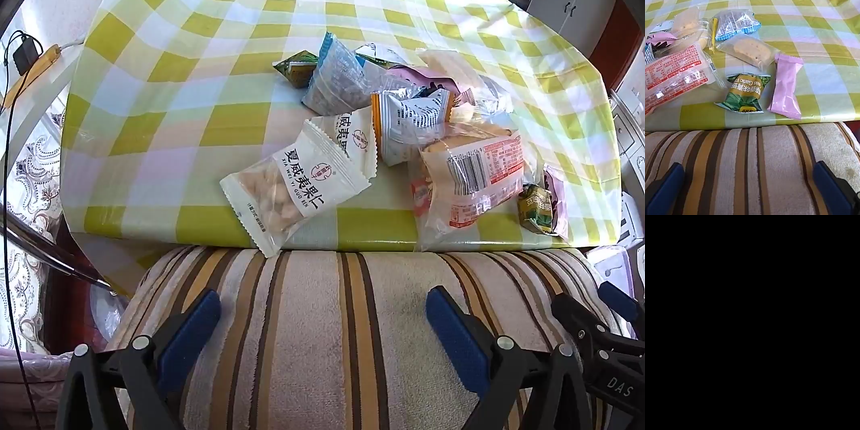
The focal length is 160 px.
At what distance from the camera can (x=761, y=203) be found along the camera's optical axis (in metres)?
0.08

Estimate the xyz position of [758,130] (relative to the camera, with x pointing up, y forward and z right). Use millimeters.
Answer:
(-23, 153, 6)

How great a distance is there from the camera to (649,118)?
0.572ft

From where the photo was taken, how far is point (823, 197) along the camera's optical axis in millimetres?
79

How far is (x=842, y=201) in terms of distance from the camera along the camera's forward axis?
0.195ft

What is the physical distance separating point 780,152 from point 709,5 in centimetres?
40.3

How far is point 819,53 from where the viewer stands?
0.23m

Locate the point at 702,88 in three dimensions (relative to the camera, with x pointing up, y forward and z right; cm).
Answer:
(2.5, 19.5, -6.5)

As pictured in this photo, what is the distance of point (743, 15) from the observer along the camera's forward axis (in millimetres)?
216

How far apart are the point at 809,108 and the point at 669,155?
15.9cm

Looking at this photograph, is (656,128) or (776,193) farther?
(656,128)

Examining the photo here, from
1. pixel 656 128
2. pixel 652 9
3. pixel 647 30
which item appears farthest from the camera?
pixel 652 9

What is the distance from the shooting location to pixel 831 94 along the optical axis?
18.9 centimetres

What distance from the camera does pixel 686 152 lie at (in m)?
0.12

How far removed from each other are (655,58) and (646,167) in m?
0.14

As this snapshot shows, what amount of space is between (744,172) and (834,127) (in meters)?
0.12

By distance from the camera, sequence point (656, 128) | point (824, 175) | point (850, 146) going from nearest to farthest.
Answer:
point (824, 175) → point (850, 146) → point (656, 128)

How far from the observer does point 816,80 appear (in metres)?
0.20

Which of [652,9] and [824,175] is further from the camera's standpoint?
[652,9]

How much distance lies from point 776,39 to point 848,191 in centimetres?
24.4

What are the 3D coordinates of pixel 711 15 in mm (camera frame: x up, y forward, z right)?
(213, 303, -92)

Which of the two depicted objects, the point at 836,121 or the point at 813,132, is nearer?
the point at 813,132

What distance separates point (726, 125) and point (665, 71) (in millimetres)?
91
